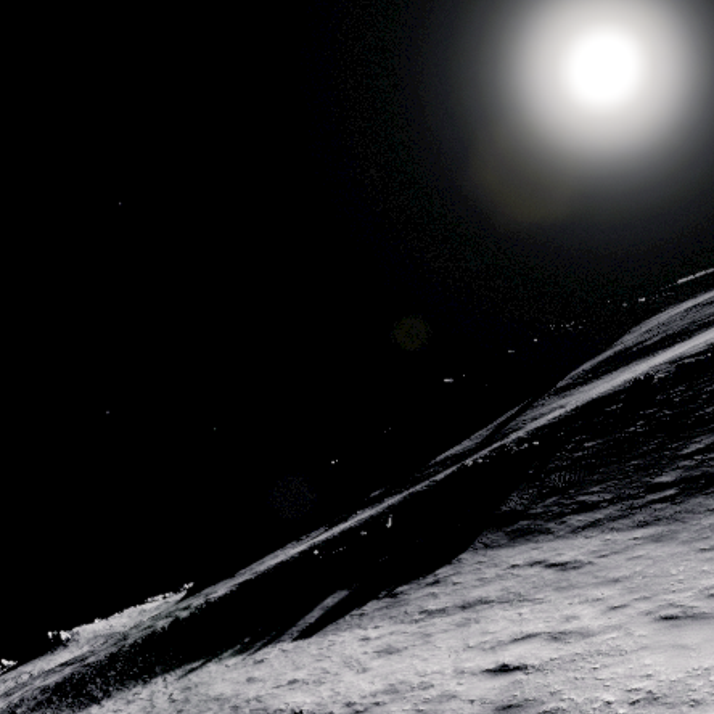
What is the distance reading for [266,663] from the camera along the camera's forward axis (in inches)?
524

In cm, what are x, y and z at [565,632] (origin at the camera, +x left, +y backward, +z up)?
(-299, -700, -399)

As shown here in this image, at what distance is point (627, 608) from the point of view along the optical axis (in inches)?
276

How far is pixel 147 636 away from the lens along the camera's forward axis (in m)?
24.7

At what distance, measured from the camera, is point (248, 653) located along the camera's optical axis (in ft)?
52.1

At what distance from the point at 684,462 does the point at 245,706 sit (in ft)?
38.4

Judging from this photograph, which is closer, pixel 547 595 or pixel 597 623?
pixel 597 623

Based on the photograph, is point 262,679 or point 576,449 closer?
point 262,679

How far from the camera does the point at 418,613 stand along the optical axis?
38.0ft

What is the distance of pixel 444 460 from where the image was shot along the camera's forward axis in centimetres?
4068

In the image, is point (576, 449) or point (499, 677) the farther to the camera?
point (576, 449)

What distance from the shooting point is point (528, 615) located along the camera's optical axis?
8433 mm

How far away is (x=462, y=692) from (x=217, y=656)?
47.3 feet

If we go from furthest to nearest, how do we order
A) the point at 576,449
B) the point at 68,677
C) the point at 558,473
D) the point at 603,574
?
the point at 68,677 → the point at 576,449 → the point at 558,473 → the point at 603,574

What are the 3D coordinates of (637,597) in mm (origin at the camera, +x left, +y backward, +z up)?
(-4178, -7309, -3619)

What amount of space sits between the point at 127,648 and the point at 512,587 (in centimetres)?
2222

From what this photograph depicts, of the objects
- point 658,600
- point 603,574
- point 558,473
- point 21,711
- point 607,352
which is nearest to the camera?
point 658,600

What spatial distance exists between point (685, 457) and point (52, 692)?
1118 inches

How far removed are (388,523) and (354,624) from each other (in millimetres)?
8494

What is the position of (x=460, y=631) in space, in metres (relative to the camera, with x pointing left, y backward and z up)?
(-1.92, -9.06, -5.13)

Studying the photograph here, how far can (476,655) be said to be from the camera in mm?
7492

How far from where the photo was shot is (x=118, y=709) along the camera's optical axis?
1605cm

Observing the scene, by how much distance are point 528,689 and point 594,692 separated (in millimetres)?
931
